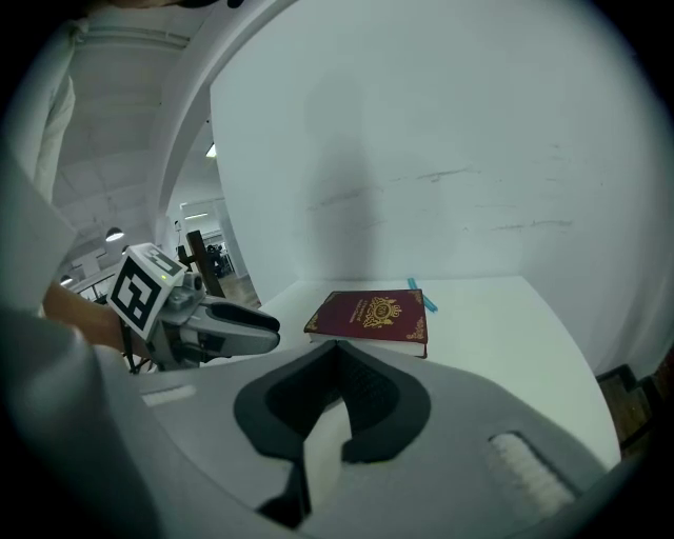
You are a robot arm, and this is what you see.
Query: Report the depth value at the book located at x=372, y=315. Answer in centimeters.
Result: Around 28.8 cm.
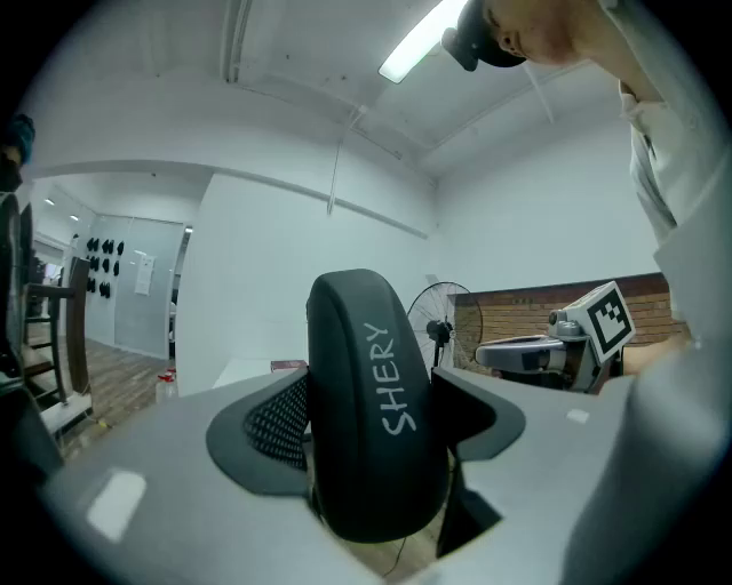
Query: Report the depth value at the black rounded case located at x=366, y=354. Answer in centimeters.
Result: Around 9.6 cm.
